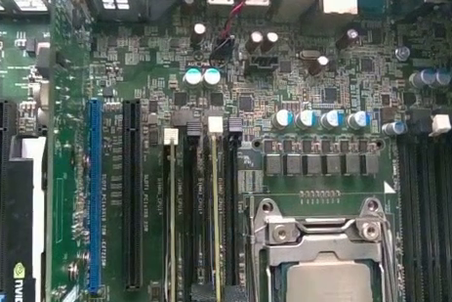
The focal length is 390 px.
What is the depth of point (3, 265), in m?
0.178
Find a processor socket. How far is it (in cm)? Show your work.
Location: (326, 271)
Edges: (286, 298), (372, 298)
Span in the image = 372 − 286 = 86 px
Real span ≈ 4.4 cm
Distance = focal length × real span / span in the image = 390 × 4.4 / 86 = 20.0 cm
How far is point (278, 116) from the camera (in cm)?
19.3
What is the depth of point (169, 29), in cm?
20.0
